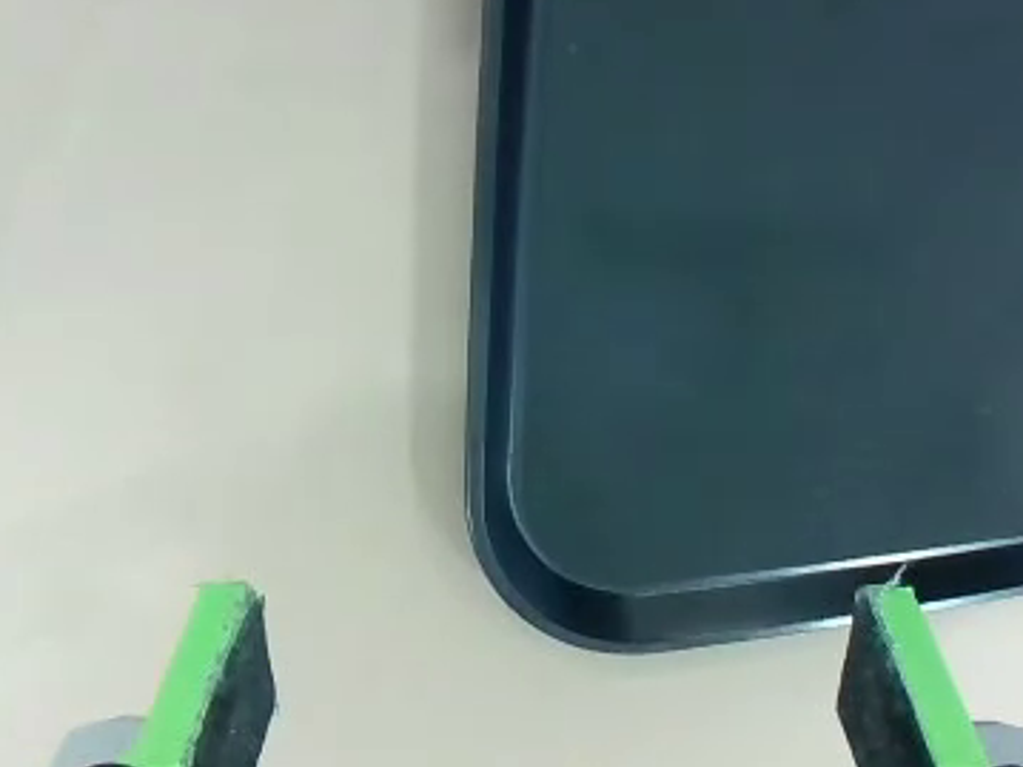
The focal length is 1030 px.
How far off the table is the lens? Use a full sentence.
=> The lens's height over the table is 10.1 inches.
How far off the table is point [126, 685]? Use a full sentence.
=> Point [126, 685] is 0.0 inches above the table.
